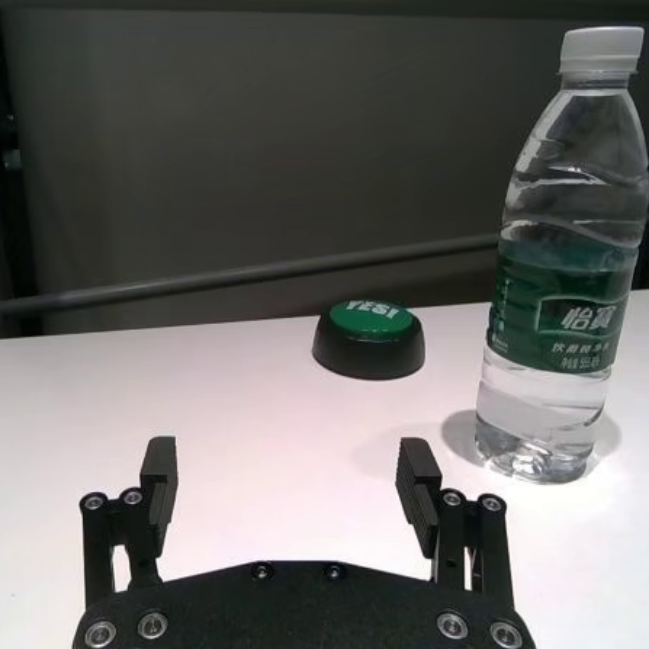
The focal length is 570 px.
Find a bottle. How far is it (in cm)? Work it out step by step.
Location: (574, 217)
Edge pixels: (522, 478), (612, 28)
Size in the image = sqrt((612 - 522)^2 + (478 - 28)^2) = 459 px
Physical size ≈ 22.1 cm
Distance = focal length * physical size / size in the image = 570 * 22.1 / 459 = 27.4 cm
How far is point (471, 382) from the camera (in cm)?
40.4
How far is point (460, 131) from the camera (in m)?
1.003
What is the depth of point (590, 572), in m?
0.246
